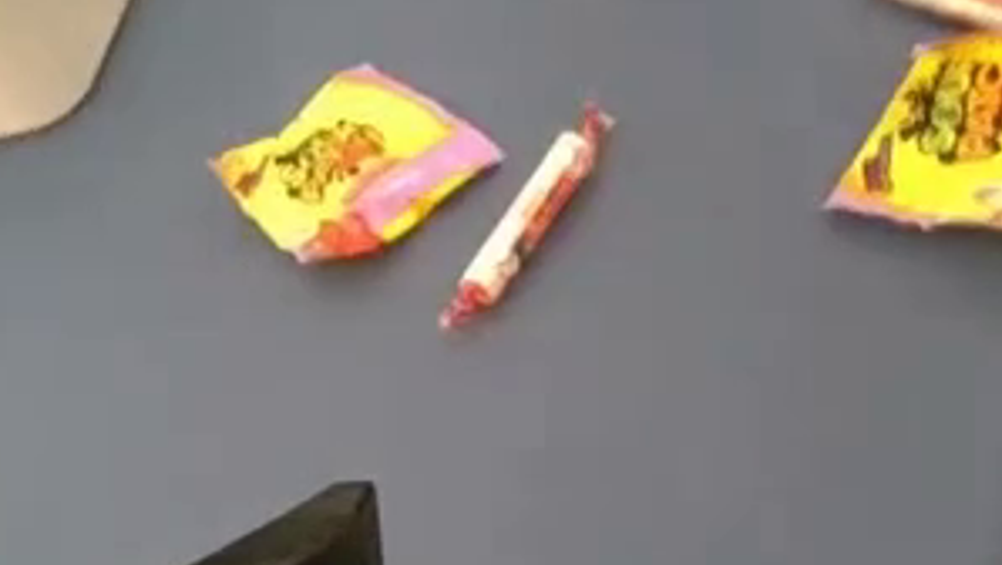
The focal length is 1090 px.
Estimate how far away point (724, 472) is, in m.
0.276
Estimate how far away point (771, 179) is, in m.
0.326
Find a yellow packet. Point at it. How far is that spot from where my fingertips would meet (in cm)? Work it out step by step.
Where the fingertips would meet: at (707, 554), depth ≈ 11.0 cm
Yellow packet: at (334, 183), depth ≈ 36.0 cm
Ahead = object depth − fingertip depth = 36.0 − 11.0 = 25.0 cm
Right of the fingertips ≈ -10.0 cm
Down from the fingertips ≈ -7.9 cm
Straight-line distance = √(ahead² + right² + down²) = √(25.0² + (-10.0)² + (-7.9)²) = 28.1 cm
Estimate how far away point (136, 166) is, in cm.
41.0
